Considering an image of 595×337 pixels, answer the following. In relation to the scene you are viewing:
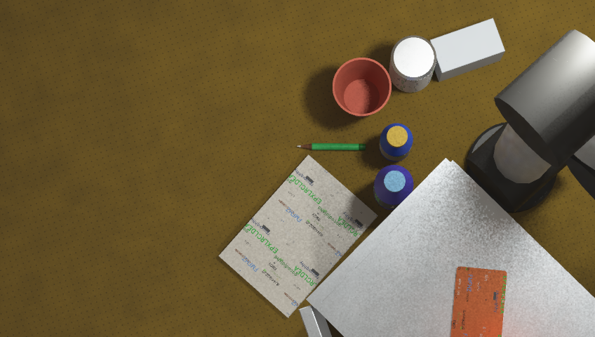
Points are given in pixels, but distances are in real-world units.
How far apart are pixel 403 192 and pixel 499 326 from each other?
21.79 inches

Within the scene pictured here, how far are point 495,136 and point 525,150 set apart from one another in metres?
0.315

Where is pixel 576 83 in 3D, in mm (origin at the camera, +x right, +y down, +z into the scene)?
(294, -89, 1591)

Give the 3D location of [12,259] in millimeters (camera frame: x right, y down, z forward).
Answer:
(-433, 138, 2292)

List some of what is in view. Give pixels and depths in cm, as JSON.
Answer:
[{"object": "bottle", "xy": [392, 186], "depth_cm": 212.3}, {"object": "cup", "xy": [361, 86], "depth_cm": 229.6}]

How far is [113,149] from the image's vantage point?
2.304 metres

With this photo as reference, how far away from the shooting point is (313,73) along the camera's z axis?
2.305 metres

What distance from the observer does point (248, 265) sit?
2.268 meters

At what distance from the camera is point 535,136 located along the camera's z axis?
1614 millimetres

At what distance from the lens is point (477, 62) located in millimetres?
2237

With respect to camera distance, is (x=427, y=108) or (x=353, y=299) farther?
(x=427, y=108)

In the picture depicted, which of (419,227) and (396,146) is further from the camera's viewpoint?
(396,146)

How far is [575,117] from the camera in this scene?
62.71 inches

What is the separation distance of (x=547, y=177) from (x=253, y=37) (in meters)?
0.506

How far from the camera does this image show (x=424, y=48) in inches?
85.79

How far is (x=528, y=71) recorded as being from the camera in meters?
1.622

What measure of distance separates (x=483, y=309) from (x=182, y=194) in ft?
2.553

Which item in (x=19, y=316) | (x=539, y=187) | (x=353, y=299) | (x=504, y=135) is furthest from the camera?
(x=19, y=316)
